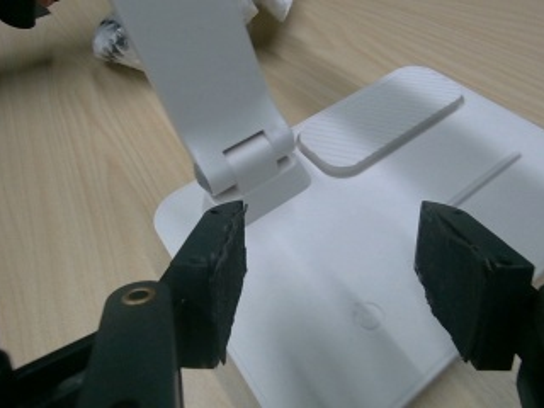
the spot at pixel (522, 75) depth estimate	21 cm.
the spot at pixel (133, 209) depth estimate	19 cm.
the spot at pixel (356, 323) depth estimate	12 cm.
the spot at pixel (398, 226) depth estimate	14 cm.
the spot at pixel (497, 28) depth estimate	25 cm.
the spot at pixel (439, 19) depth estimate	27 cm.
